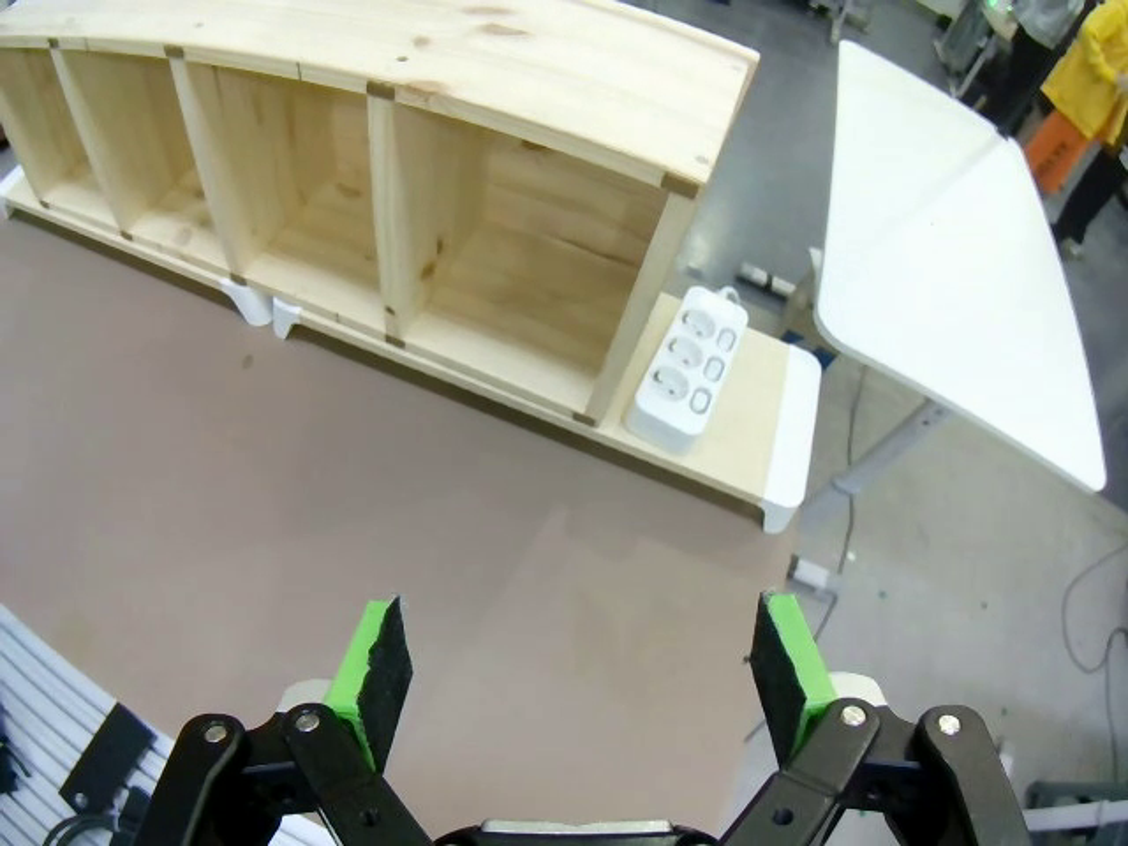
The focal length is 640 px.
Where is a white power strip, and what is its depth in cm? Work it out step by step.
Pixel: (675, 397)
Opposite edges: (659, 349), (724, 381)
Size in pixels = sqrt((724 - 659)^2 + (381 - 349)^2) = 72 px
Real size ≈ 6.9 cm
Distance from the camera = focal length * real size / size in pixels = 640 * 6.9 / 72 = 61.3 cm
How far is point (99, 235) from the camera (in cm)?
58.6
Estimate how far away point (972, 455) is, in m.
1.935
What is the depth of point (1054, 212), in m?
2.932
